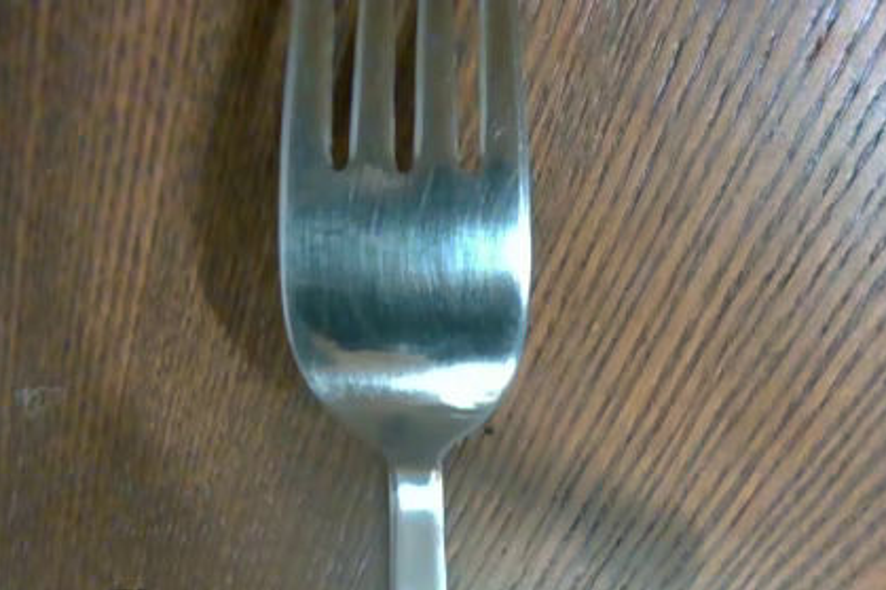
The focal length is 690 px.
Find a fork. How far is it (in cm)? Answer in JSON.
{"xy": [402, 242], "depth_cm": 7.6}
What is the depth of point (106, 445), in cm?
10.1
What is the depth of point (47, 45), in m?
0.08
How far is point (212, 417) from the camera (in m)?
0.10
